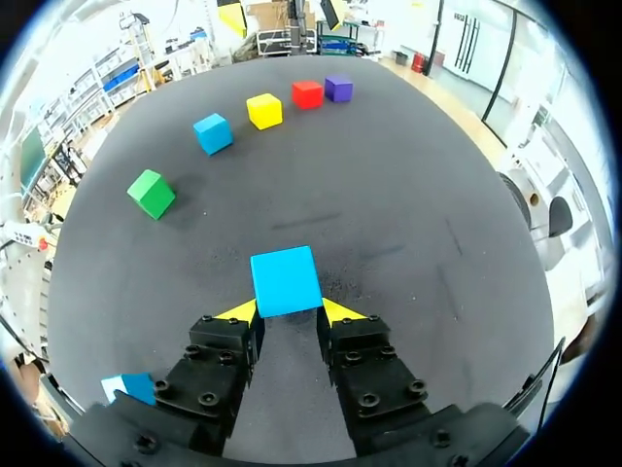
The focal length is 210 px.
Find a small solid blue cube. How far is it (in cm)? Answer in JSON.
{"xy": [286, 282], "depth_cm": 10.1}
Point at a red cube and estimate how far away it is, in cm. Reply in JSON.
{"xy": [307, 92], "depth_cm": 21.9}
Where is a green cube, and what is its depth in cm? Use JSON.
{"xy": [150, 190], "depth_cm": 13.7}
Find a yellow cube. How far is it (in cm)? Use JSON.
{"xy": [264, 107], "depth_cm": 19.5}
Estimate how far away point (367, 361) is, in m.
0.056
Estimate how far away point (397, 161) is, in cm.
18.7
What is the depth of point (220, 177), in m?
0.178
